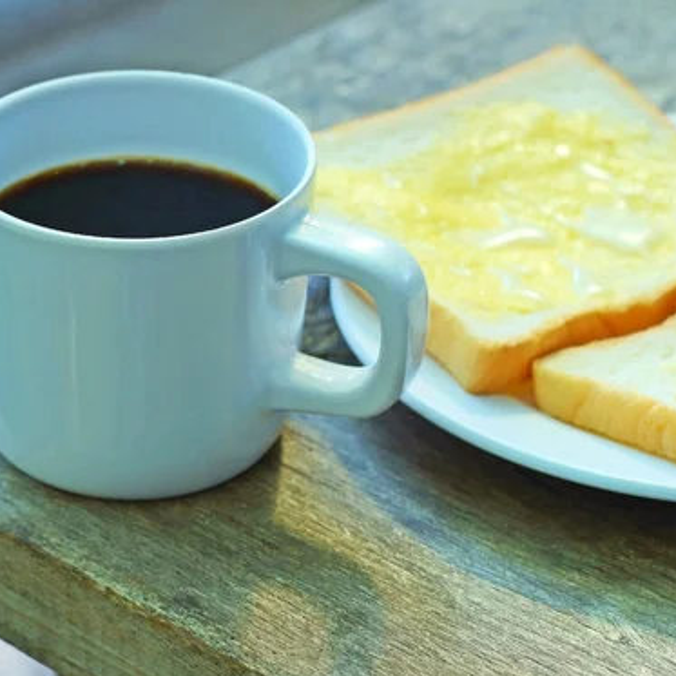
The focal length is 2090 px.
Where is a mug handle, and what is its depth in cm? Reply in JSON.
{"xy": [392, 310], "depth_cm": 45.8}
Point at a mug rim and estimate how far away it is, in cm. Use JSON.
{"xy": [118, 241], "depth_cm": 44.5}
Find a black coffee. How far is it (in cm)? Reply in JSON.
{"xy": [133, 198], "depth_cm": 49.5}
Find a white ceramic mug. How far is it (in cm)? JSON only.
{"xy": [164, 303], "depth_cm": 45.4}
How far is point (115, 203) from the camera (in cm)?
49.3
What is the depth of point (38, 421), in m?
0.48
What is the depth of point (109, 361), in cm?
46.1
